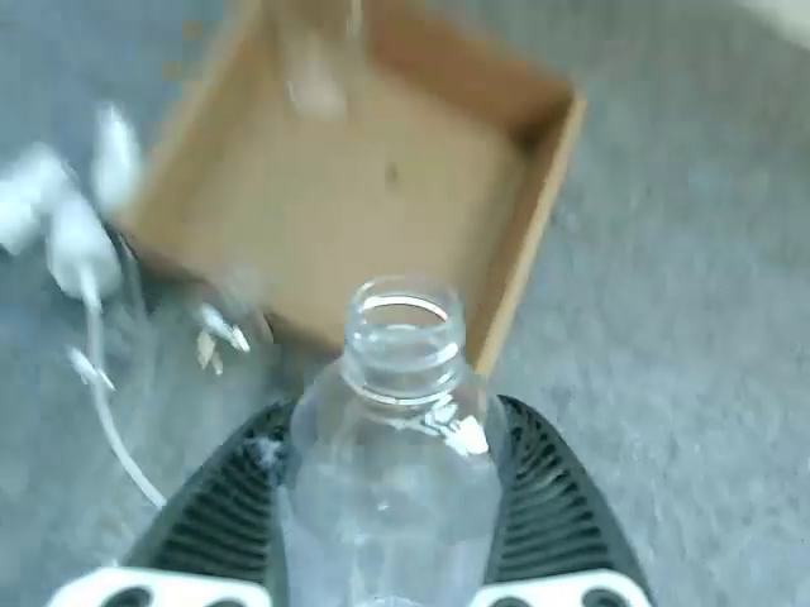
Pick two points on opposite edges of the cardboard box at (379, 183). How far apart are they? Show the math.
Physical size ≈ 15.6 cm
Edge pixels: (189, 91), (532, 258)
Size in pixels = sqrt((532 - 189)^2 + (258 - 91)^2) = 381 px
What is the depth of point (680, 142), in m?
0.33
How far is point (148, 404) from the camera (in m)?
0.23
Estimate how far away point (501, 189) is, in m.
0.29
